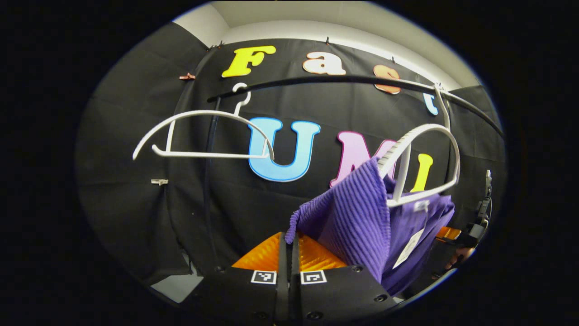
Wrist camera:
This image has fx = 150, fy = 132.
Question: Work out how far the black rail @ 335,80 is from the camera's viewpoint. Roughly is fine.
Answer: 18cm.

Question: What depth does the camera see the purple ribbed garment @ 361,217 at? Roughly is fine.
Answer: 8cm.

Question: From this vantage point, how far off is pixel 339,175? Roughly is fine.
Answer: 61cm.

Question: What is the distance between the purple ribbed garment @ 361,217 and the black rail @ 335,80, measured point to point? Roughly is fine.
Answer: 22cm.

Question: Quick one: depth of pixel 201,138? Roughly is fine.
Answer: 64cm.

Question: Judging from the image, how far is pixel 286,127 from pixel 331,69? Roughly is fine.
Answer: 46cm.

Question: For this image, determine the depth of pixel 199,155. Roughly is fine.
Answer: 22cm.

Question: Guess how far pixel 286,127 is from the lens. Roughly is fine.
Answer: 61cm.

